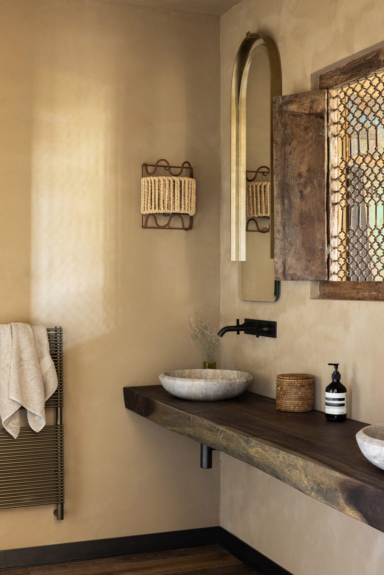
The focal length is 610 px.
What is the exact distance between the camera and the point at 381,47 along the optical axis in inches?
82.7

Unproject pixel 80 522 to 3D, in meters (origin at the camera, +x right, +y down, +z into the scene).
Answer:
(-0.54, 1.14, 2.97)

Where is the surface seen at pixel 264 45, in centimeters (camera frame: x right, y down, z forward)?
(33, -109, 275)

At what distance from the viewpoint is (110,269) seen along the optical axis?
10.0 feet

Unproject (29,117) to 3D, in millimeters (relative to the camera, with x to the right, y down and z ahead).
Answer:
(-773, -812, 2912)

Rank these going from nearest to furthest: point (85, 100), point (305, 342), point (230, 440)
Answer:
1. point (230, 440)
2. point (305, 342)
3. point (85, 100)

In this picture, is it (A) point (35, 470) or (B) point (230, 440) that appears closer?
(B) point (230, 440)

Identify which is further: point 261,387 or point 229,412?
point 261,387

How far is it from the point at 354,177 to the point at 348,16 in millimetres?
585

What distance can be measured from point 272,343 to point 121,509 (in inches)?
44.8

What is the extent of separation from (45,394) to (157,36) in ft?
6.18

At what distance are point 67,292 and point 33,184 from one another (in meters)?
0.55

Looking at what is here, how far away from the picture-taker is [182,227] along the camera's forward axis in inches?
126

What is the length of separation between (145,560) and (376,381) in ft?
5.15

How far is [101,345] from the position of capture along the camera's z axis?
3035mm

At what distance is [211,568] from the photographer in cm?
288

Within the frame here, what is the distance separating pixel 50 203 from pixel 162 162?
62 centimetres

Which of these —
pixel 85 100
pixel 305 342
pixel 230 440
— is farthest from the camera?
pixel 85 100

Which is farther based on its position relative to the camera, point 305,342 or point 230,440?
point 305,342

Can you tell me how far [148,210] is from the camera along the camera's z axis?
3.03 m

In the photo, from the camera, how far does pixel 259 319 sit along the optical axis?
2.90 m

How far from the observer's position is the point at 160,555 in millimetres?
3029

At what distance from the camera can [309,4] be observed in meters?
2.48
